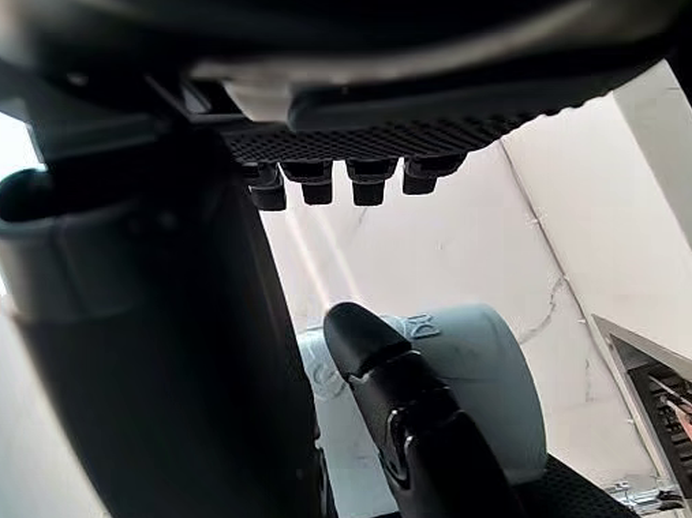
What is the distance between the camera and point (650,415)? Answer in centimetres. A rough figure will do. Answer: About 63 cm
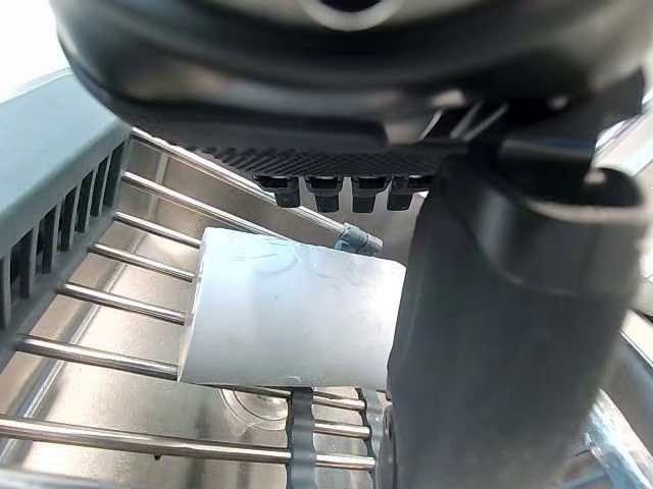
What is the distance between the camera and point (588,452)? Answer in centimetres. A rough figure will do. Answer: About 20 cm
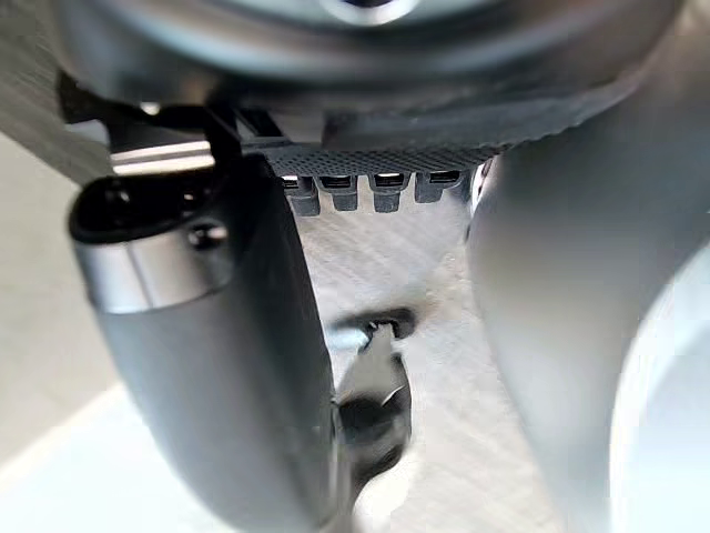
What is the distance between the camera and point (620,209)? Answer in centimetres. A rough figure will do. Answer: About 7 cm
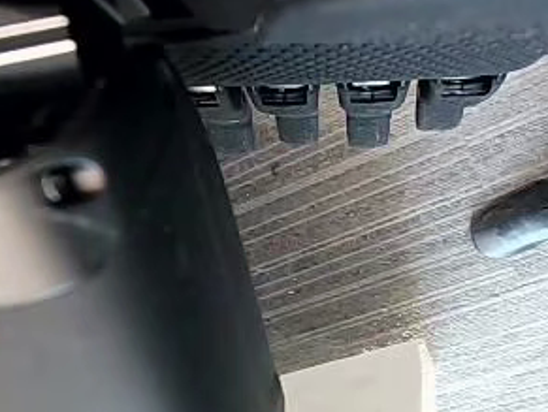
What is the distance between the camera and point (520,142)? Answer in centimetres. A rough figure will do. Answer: About 64 cm
